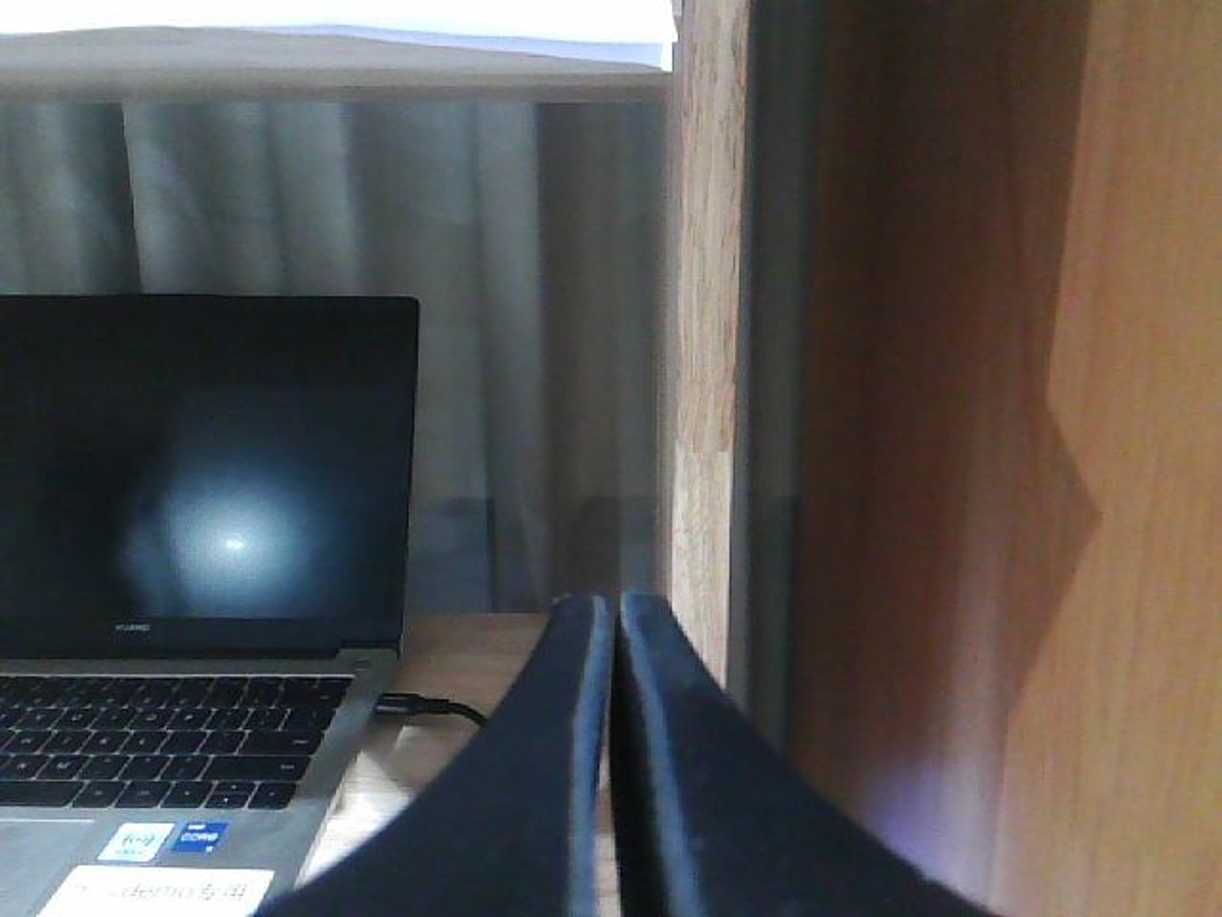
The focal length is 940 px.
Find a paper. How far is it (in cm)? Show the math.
Pixel: (96, 889)
Endpoints: (58, 891), (266, 891)
Apparent span = 266 - 58 = 208 px
True span ≈ 8.0 cm
Distance = focal length × true span / apparent span = 940 × 8.0 / 208 = 36.2 cm
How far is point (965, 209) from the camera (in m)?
0.465
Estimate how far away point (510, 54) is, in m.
0.321
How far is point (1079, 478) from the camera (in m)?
0.389
